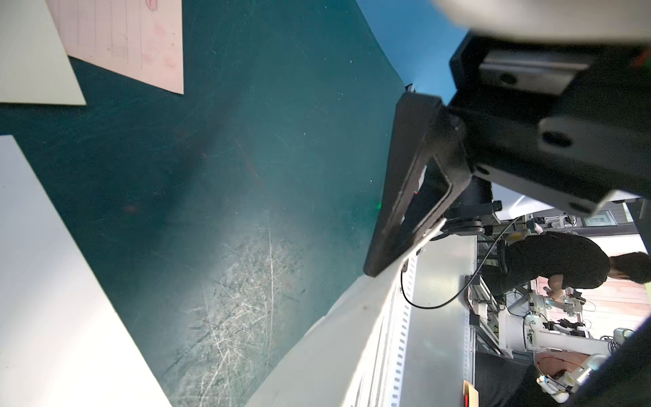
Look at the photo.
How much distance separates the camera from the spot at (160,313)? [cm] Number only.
15.7
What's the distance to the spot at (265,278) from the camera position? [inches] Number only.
8.5
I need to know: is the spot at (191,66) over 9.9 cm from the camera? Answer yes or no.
Yes.
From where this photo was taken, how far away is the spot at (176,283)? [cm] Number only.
16.5
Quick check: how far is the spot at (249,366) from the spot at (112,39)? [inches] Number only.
9.8
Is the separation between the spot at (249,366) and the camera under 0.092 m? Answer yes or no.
No.
